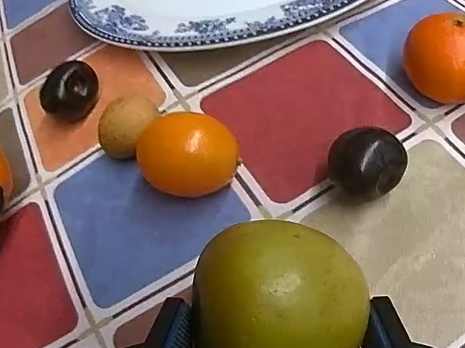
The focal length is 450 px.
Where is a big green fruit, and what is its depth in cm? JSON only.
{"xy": [281, 307], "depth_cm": 9.6}
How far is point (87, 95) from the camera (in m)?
0.19
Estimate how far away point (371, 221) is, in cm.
15.6
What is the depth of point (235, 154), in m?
0.16
